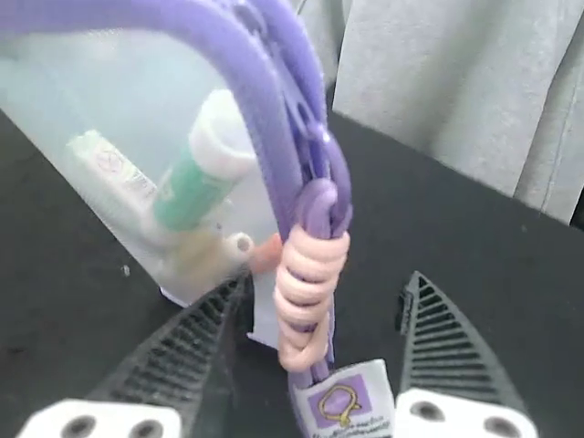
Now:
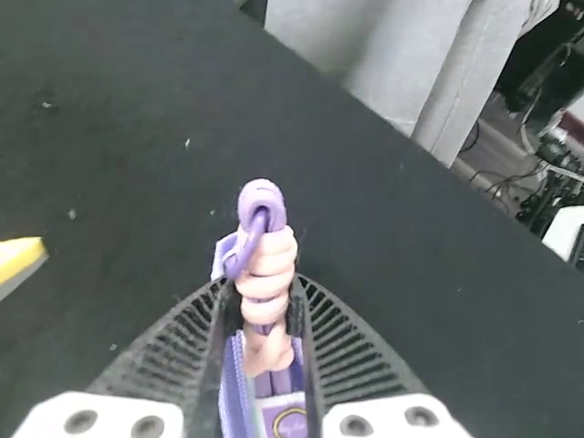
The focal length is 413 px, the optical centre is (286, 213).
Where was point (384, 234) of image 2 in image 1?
[550, 315]
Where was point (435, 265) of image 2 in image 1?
out of view
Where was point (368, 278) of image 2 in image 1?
[545, 374]
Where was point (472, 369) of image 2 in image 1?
out of view
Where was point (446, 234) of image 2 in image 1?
out of view
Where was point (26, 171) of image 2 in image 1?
[90, 219]
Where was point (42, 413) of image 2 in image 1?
on the gripper
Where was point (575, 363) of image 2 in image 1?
out of view
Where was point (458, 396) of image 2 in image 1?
out of view
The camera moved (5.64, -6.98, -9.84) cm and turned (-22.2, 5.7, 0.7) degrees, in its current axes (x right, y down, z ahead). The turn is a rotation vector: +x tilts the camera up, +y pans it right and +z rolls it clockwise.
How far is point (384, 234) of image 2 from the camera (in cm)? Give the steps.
Same point in image 1: (550, 315)
Lens distortion: small
With the camera's turn undone = (550, 315) rotated by (22.2, -5.7, -0.7) degrees = (492, 149)
Parallax in x = 492 - 384 = 108 px
Pixels from centre = 492 - 286 = 206 px
Depth = (focal length * move right - pixels from centre * move ahead) / parallax = (413 * 5.64 - 206 * (-9.84)) / 108 = (2329.32 - (-2027.04)) / 108 = 4356.36 / 108 = 40.3 cm
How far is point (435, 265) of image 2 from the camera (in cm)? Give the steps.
Same point in image 1: out of view, so can't triangulate
Depth by eye: about 40.3 cm
